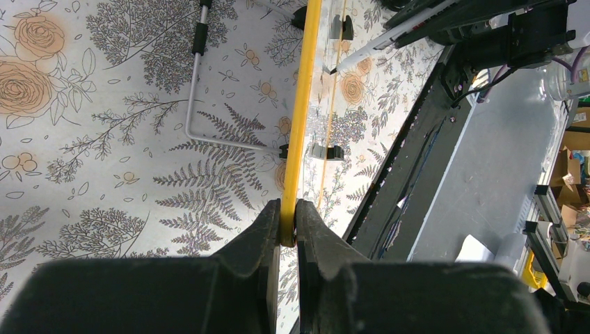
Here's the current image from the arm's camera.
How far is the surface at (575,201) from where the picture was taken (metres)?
~1.020 m

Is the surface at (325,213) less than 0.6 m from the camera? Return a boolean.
true

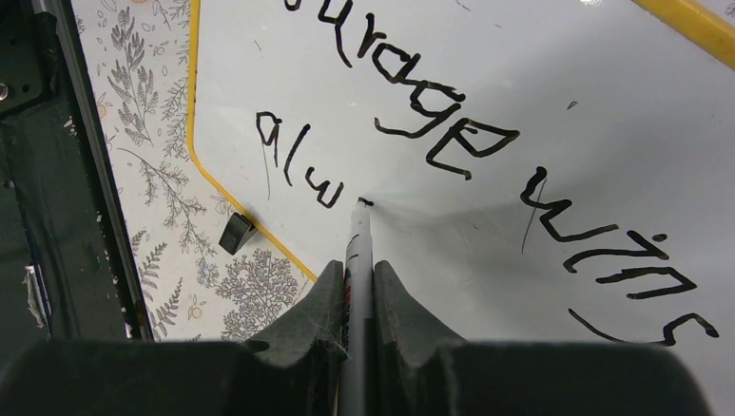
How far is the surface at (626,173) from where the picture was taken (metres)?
~0.121 m

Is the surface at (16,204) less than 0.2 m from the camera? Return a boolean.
false

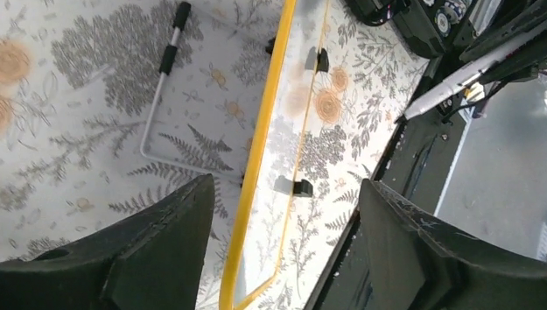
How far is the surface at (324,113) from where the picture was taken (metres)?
~0.443 m

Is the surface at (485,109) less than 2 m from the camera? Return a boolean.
true

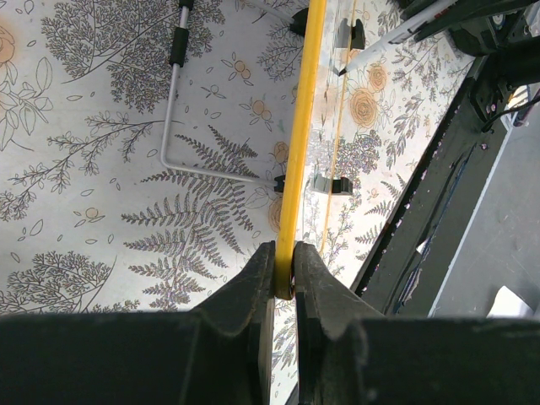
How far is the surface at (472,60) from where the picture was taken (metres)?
~0.488 m

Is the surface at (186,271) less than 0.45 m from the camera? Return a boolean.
true

